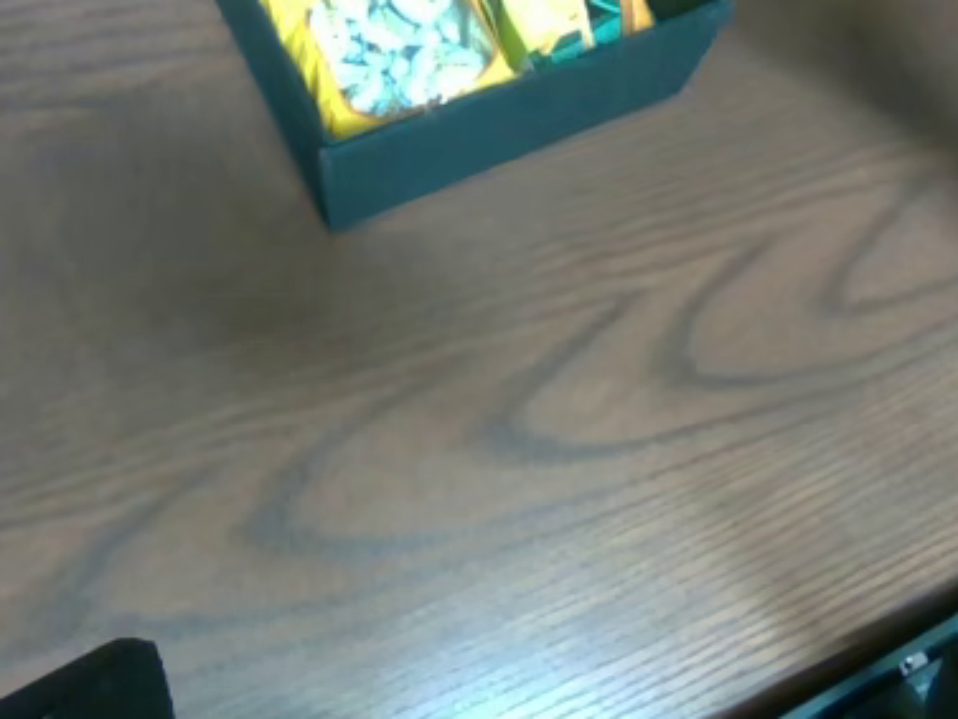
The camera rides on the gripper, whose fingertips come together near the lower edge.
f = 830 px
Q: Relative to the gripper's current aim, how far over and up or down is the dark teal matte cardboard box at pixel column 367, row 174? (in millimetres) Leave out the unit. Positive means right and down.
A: (-74, -1)
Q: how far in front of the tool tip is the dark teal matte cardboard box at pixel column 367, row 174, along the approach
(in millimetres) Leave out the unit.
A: 293
